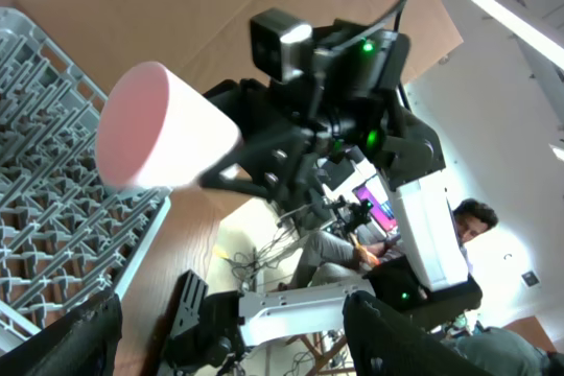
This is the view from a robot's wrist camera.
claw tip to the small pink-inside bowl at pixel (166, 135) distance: 114 mm.
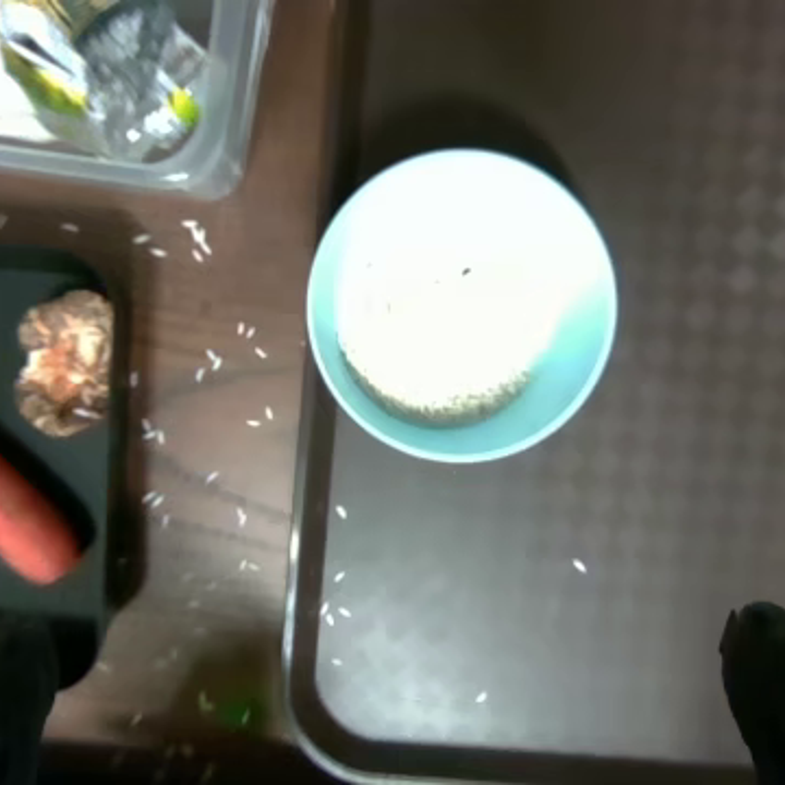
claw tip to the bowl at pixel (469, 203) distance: 223 mm.
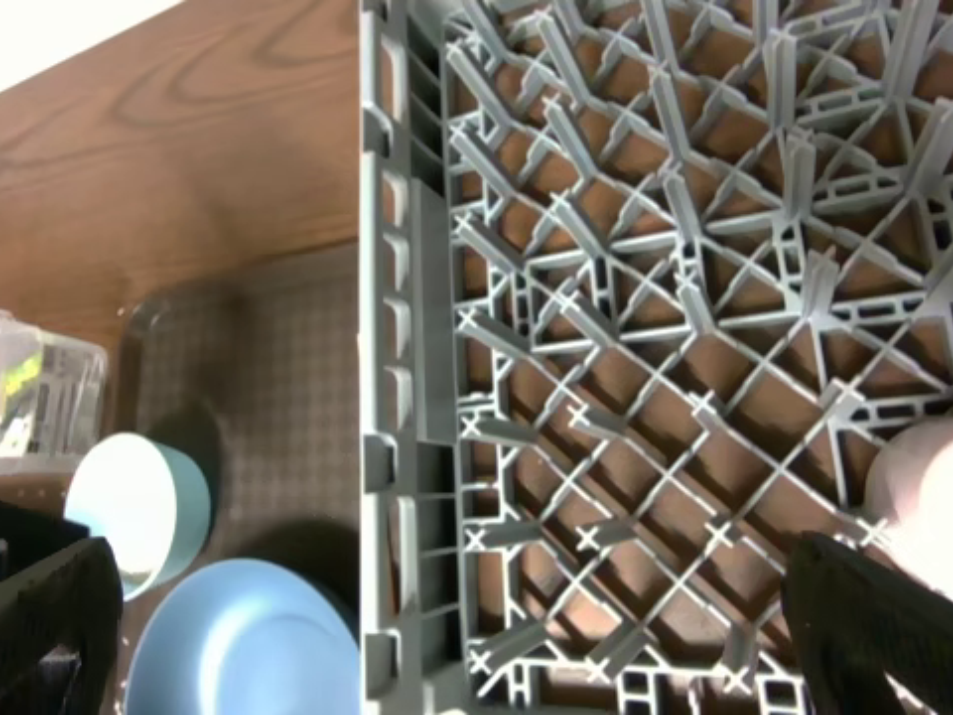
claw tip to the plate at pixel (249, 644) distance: 414 mm.
